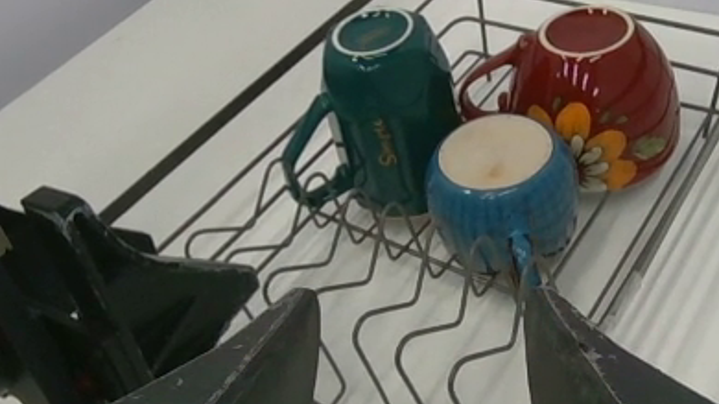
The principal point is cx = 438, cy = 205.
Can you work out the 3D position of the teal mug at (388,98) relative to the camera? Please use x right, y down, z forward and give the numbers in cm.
-2.8, -5.9, 40.1
